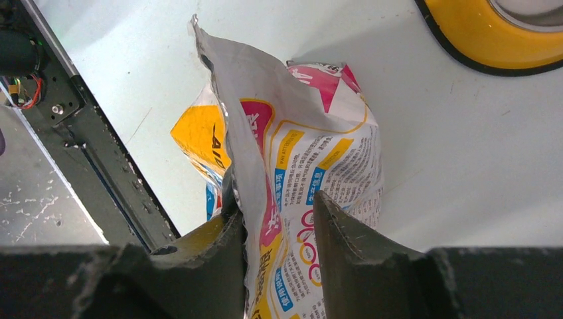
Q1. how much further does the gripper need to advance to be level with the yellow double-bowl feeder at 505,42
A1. 18.8 centimetres

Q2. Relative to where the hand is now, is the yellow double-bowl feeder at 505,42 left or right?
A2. right

